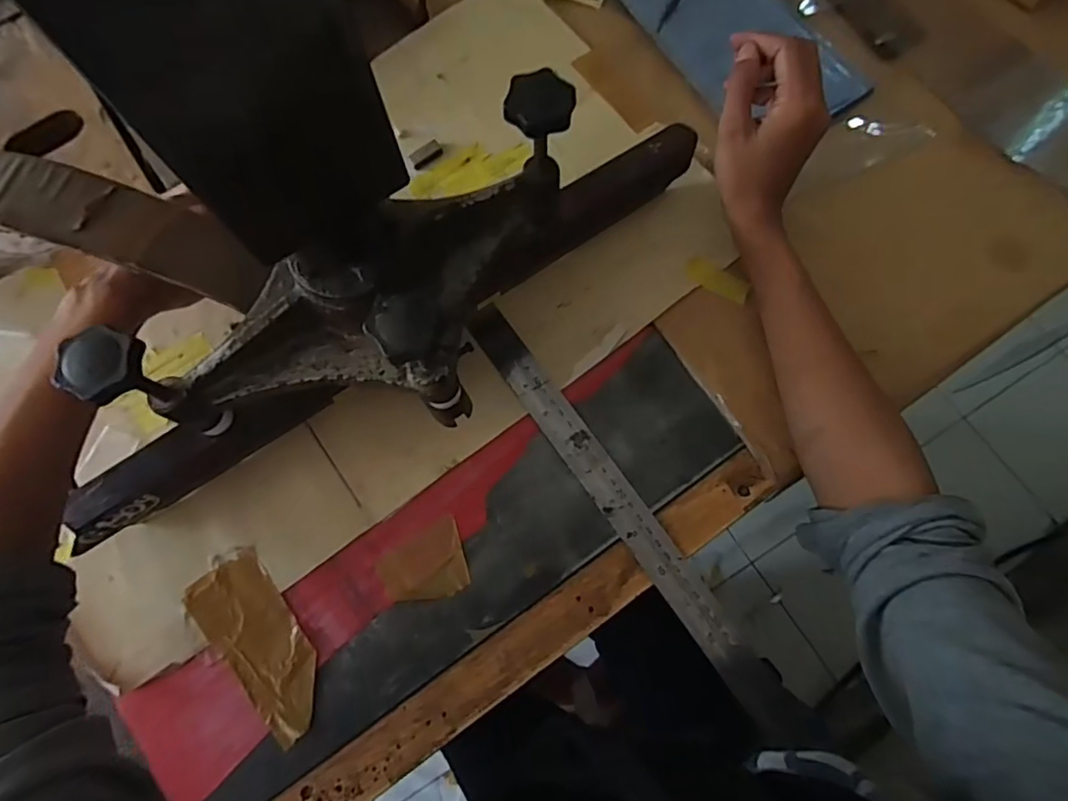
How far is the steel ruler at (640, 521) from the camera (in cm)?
38.3
